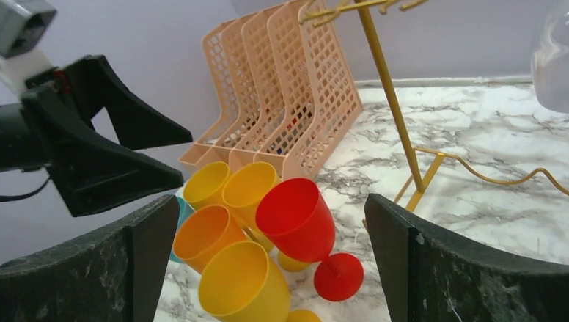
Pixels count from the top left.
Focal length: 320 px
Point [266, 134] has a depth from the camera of 753 millimetres.
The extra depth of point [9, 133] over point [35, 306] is 180 millimetres.
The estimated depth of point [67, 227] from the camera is 717 millimetres.
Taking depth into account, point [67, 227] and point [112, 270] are 777 millimetres apart.
